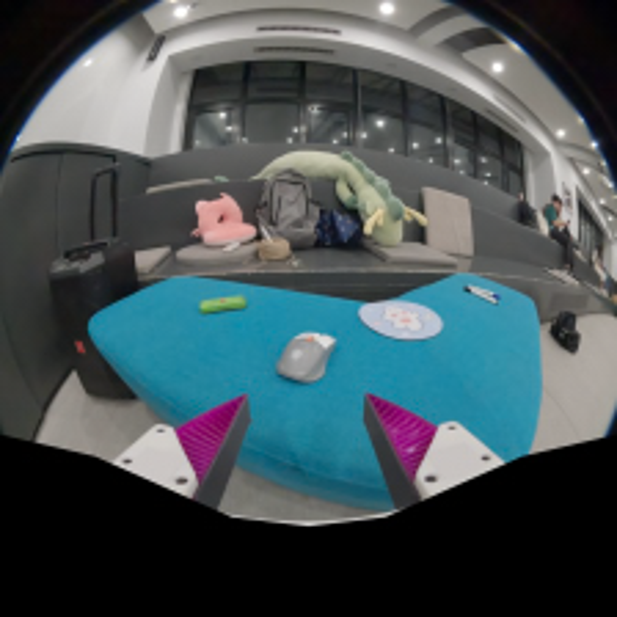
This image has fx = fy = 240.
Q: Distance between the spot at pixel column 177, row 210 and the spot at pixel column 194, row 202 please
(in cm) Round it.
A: 12cm
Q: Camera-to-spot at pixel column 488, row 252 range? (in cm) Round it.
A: 165cm
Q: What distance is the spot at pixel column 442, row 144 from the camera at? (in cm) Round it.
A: 249cm
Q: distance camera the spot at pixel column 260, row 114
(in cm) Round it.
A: 215cm
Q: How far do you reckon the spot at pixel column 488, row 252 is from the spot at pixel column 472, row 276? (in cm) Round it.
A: 114cm
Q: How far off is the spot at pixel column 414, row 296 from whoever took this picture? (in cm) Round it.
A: 68cm
